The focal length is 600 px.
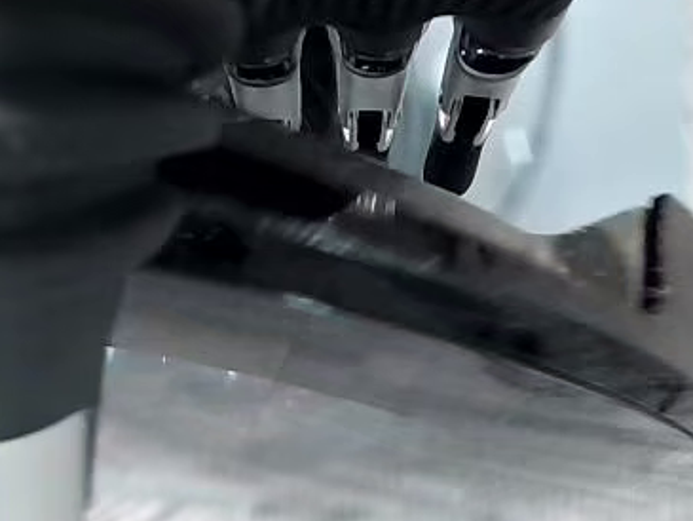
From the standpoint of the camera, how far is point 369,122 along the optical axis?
0.17m

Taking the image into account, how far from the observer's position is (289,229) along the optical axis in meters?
0.08

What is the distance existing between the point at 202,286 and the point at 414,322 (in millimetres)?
30

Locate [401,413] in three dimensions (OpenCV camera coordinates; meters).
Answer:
(0.012, 0.032, 0.122)

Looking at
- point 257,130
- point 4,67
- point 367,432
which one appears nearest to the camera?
point 4,67

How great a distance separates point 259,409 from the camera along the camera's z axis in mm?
133

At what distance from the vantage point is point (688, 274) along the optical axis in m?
0.14

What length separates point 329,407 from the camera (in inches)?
5.07

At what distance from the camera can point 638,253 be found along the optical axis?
0.415ft

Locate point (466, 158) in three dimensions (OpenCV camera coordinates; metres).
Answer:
(0.035, -0.029, 0.185)

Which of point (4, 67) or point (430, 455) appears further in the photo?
point (430, 455)

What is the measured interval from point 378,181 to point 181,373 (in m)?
0.06

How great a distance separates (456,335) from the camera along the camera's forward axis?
8.2cm

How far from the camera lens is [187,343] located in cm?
9.6

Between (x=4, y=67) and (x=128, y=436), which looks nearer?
(x=4, y=67)

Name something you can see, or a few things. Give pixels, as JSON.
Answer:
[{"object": "washer door", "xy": [498, 339]}]

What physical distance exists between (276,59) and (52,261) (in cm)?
7.7

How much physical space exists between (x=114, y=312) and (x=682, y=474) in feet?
0.43
